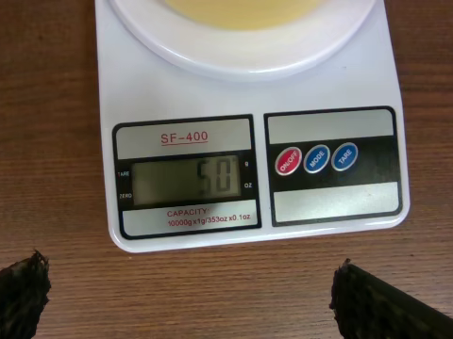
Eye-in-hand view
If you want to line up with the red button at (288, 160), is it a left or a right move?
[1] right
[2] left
1
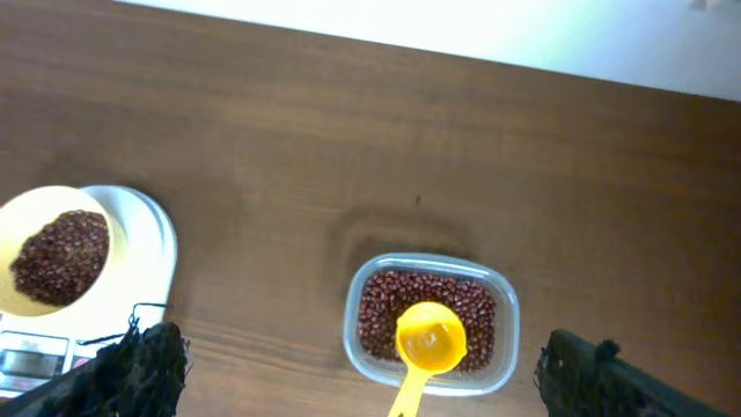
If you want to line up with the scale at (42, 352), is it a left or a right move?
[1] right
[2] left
2
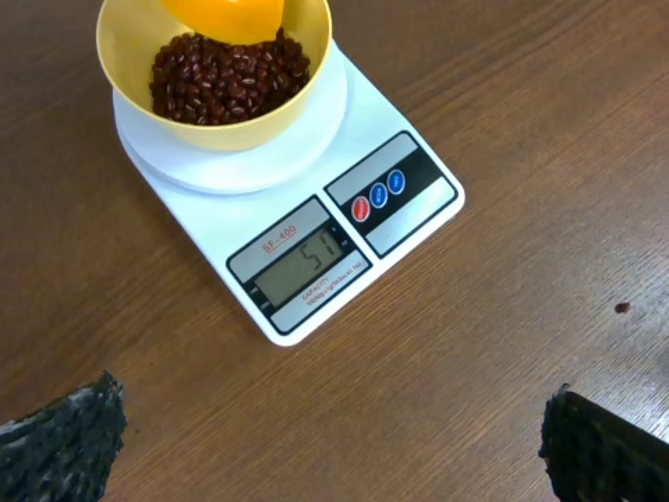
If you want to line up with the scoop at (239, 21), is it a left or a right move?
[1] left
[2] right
1
